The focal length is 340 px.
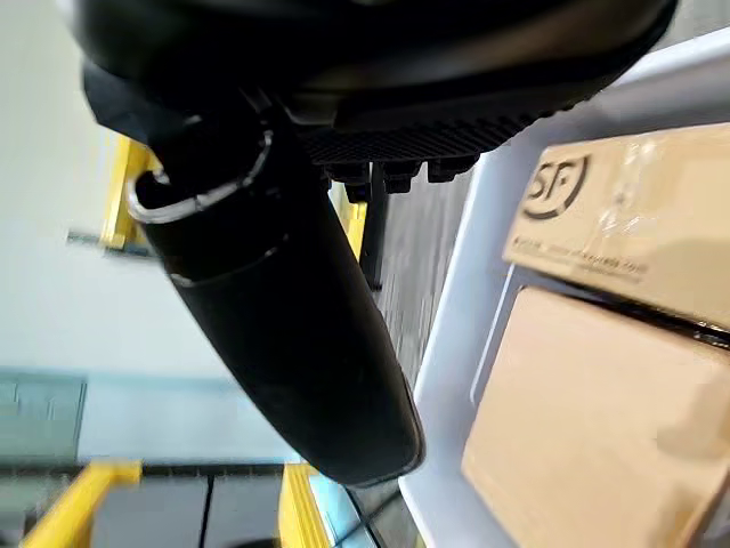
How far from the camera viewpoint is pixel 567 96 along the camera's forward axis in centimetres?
6.2

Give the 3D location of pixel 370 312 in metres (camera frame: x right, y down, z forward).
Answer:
(0.001, 0.006, 0.077)

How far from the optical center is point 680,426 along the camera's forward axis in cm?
26.1

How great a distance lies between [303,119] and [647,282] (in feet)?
1.048

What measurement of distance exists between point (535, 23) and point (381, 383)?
7.3 centimetres

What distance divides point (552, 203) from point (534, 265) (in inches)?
2.68

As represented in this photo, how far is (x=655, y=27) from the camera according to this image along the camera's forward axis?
57 mm

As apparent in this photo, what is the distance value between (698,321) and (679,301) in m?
0.017

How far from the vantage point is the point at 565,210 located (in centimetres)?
35.5

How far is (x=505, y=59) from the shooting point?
0.056 m

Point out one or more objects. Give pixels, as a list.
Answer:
- cardboard boxes (605, 434)

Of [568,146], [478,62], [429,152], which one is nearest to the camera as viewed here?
[478,62]

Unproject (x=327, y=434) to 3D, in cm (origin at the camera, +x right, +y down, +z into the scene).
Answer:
(-0.9, 3.6, 8.3)

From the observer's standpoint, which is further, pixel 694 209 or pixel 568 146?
pixel 568 146

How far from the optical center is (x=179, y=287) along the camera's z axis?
0.209 ft

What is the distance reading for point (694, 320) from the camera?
0.248 m

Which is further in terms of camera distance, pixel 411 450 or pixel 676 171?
pixel 676 171

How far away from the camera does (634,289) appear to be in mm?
281
